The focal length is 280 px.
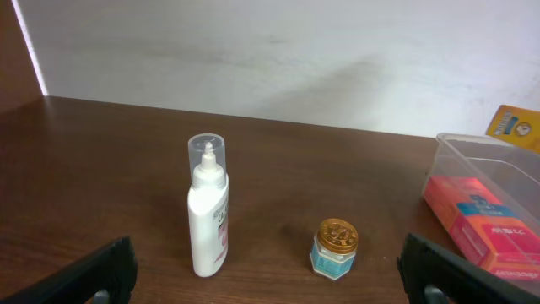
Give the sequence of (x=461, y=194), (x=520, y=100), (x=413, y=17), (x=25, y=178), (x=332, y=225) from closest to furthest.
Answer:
(x=332, y=225)
(x=461, y=194)
(x=25, y=178)
(x=413, y=17)
(x=520, y=100)

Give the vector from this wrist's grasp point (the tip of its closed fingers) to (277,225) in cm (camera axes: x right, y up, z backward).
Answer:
(0.8, -5.7, -24.8)

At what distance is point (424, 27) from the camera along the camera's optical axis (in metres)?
0.521

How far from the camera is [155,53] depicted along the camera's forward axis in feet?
1.919

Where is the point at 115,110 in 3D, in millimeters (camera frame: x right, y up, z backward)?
(-345, 94, -601)

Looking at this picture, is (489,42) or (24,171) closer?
(24,171)

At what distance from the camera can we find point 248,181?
1.376 feet

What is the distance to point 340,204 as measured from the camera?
389 millimetres

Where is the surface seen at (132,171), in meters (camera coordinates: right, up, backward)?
(-0.210, -0.029, -0.411)

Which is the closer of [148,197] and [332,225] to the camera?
[332,225]

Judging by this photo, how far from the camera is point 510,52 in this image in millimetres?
533

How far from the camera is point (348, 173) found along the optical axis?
46.4 centimetres

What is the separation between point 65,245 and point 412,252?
338mm

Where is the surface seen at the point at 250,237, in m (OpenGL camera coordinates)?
(-0.025, -0.100, -0.322)

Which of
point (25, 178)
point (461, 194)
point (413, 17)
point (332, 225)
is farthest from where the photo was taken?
point (413, 17)

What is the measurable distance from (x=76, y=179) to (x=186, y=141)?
0.182 meters

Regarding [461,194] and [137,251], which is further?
[461,194]

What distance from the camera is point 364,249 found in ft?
1.054

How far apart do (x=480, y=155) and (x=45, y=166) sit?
640 mm

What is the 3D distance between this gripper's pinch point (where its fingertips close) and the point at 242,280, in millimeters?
201

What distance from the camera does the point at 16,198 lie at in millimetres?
343

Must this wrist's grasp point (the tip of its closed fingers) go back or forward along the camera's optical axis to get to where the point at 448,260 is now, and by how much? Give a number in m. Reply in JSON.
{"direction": "back", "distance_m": 0.023}

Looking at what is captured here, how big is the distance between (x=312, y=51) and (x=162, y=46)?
316 millimetres

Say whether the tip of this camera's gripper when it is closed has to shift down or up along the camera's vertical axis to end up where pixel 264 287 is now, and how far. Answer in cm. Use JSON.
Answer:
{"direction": "down", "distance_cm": 9.8}

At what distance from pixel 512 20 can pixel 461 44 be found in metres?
0.089

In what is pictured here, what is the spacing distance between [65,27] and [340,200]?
2.165ft

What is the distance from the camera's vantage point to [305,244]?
320 millimetres
